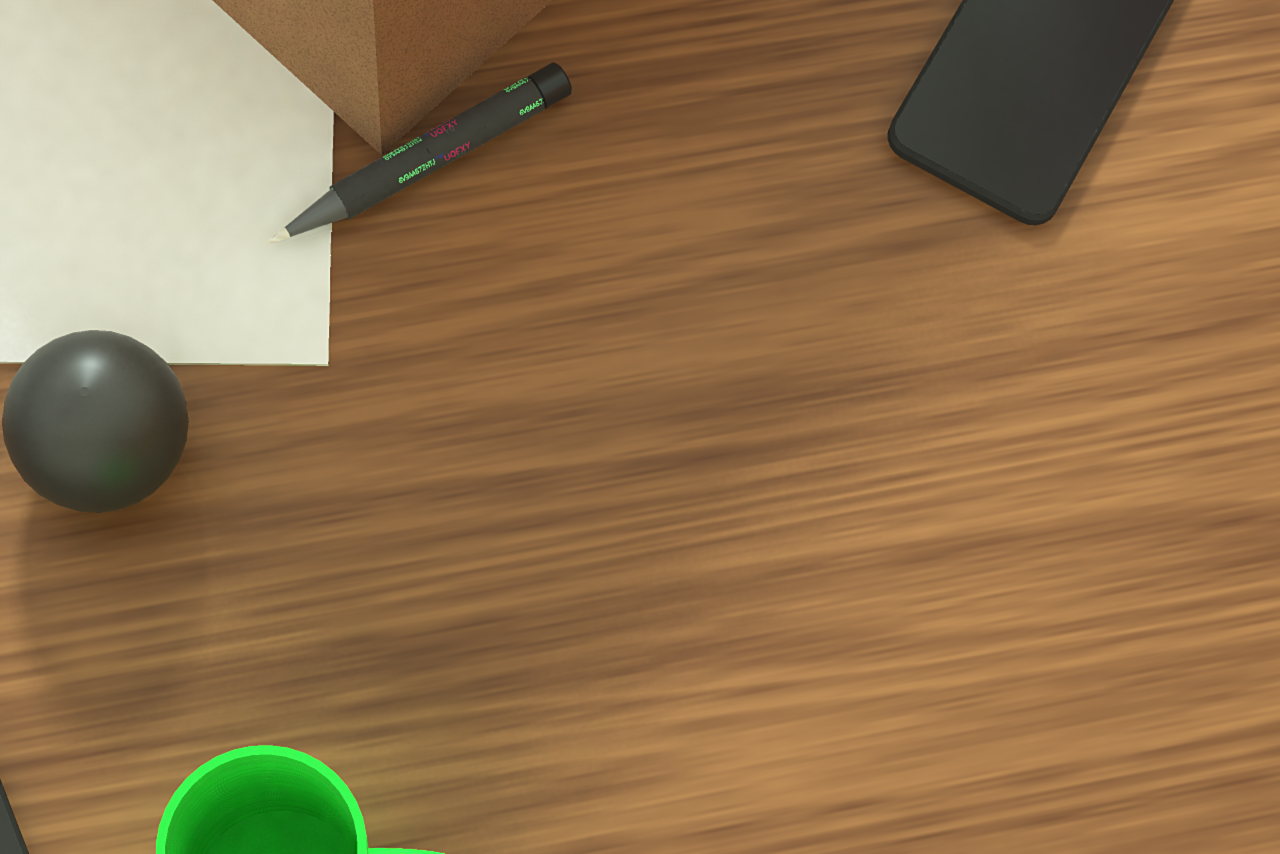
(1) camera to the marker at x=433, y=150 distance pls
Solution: 41.3 inches.
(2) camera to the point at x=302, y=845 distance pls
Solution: 38.3 inches.
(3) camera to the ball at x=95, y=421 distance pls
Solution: 37.6 inches.
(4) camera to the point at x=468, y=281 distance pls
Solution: 41.4 inches.
